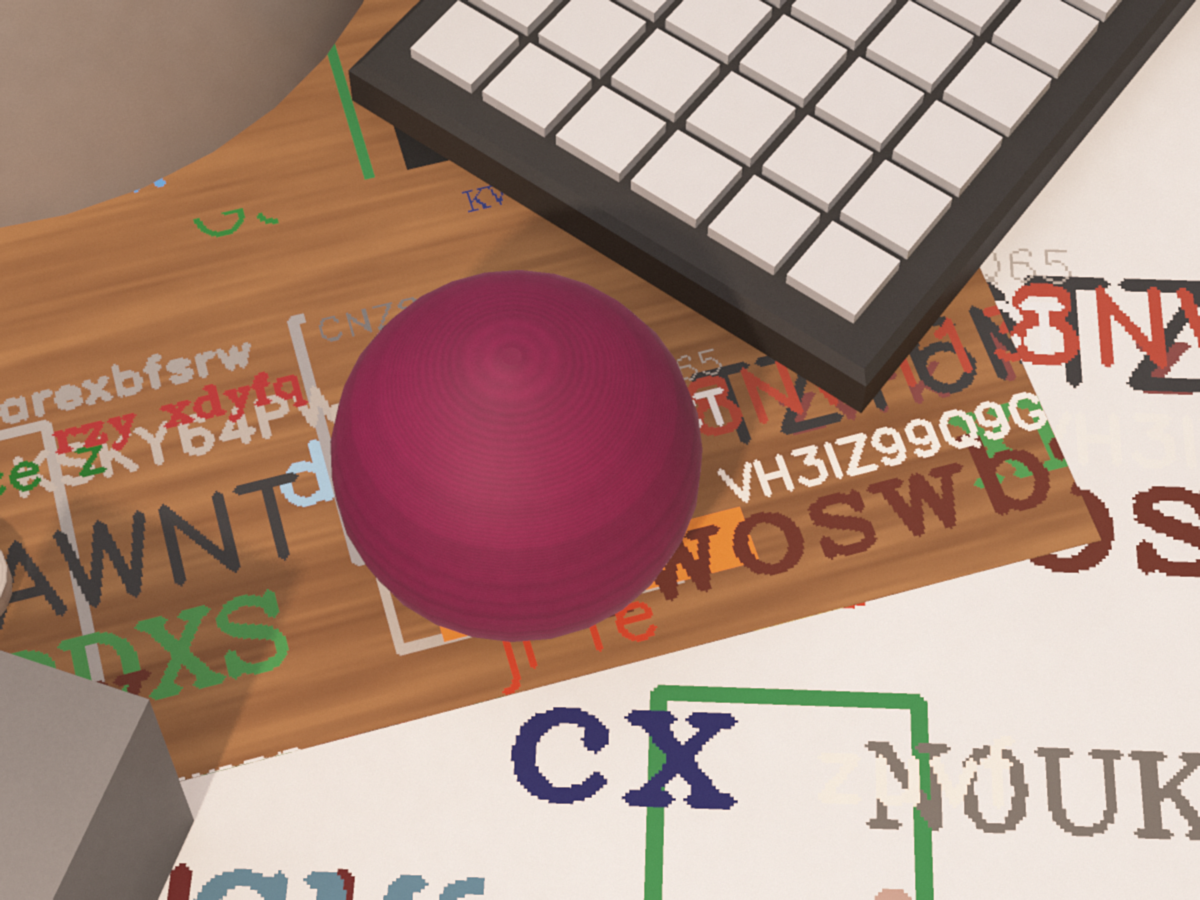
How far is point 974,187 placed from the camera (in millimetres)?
498

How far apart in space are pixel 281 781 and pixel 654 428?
0.096 meters

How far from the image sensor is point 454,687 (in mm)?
457

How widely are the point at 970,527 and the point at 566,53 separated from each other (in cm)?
13.1

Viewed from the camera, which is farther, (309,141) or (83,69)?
(309,141)

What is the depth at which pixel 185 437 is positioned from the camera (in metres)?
0.484

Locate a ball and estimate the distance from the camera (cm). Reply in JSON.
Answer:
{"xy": [516, 456], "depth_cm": 41.0}

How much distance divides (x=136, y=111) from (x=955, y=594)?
189 millimetres

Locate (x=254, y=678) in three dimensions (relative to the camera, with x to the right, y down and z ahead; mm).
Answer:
(-64, 42, 458)

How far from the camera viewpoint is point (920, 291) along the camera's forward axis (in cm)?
48.5

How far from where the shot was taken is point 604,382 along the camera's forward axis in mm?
416

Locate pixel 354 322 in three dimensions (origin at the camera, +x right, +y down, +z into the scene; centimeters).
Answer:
(-5.0, -2.6, 49.8)

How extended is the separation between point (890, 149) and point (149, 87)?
0.150 m

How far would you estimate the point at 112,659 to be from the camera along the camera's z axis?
45.9 centimetres

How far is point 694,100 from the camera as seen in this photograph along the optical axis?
509mm

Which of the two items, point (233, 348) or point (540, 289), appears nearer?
point (540, 289)

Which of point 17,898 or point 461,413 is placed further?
point 461,413

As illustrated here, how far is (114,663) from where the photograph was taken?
0.459 metres
